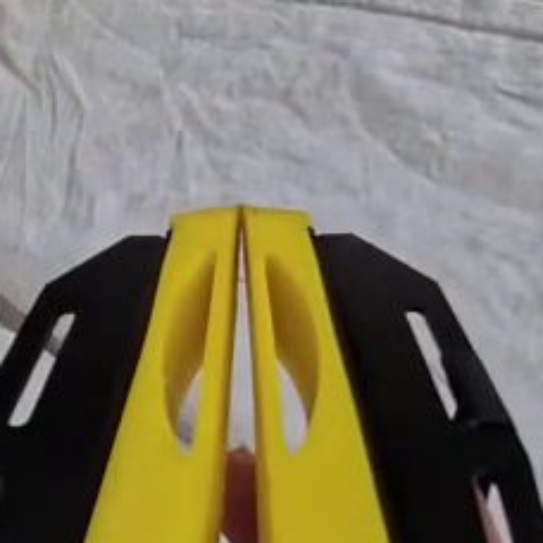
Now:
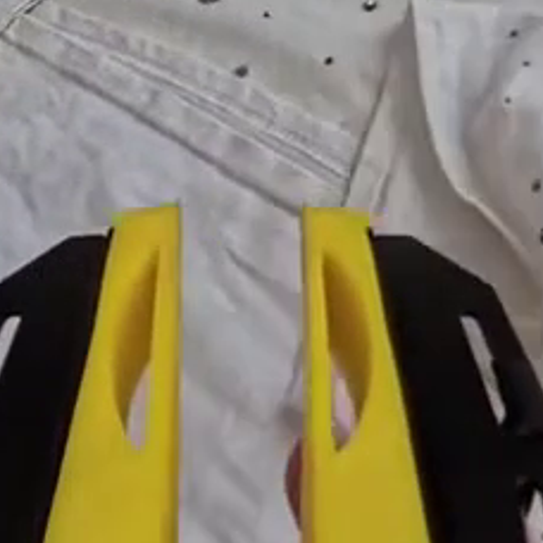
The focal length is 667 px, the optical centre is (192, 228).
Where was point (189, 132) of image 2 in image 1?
[422, 6]
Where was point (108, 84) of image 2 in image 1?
out of view
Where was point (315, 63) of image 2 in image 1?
out of view
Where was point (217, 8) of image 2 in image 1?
out of view
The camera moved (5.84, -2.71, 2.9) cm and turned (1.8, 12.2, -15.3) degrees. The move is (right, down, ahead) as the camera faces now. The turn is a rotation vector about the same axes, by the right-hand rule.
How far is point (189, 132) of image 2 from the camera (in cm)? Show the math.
In image 1: (422, 6)
Lens distortion: too large to triangulate
Depth ≈ 24.9 cm
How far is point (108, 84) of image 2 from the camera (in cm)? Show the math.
In image 1: out of view, so can't triangulate
Depth ≈ 26.9 cm
